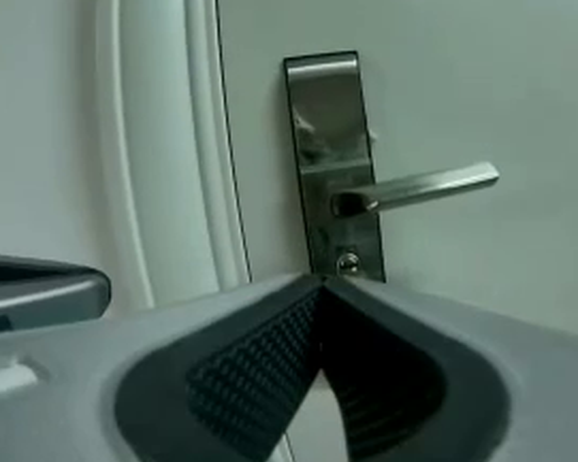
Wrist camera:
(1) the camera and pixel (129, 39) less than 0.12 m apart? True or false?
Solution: False.
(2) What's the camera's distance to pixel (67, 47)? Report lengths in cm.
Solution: Its depth is about 26 cm.
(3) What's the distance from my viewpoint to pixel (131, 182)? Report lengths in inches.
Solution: That's 11 in.
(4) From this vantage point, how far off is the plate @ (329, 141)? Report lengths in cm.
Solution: About 27 cm.
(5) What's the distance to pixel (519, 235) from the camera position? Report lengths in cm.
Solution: About 30 cm from the camera.
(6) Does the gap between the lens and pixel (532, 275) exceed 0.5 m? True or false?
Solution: False.
